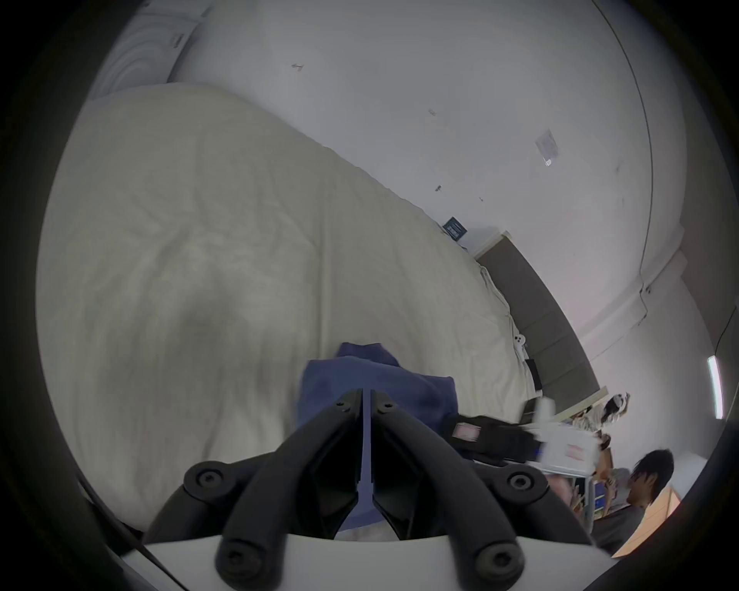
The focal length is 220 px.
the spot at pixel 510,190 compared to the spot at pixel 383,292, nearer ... spot at pixel 383,292
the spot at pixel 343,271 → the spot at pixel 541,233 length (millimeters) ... 1869
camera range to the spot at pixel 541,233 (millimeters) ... 1400
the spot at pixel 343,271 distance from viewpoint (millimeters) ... 343
